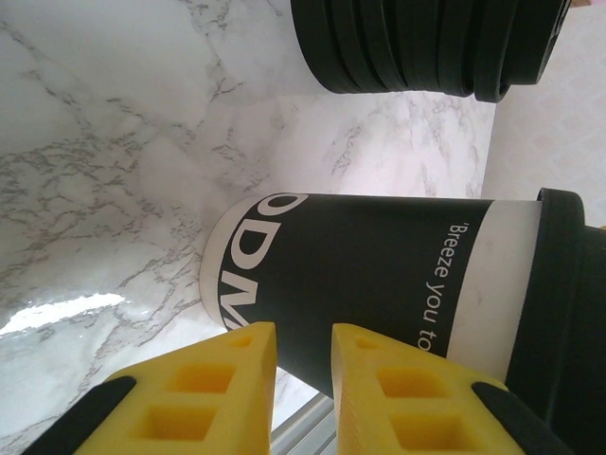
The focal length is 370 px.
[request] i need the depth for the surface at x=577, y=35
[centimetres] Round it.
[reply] 61 cm.
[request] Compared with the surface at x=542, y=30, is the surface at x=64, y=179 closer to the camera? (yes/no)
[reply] Yes.
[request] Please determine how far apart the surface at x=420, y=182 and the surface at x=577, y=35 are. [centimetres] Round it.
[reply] 52 cm.
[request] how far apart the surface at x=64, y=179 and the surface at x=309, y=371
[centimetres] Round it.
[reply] 9 cm.
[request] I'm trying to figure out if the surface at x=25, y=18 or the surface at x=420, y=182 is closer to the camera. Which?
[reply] The surface at x=25, y=18.
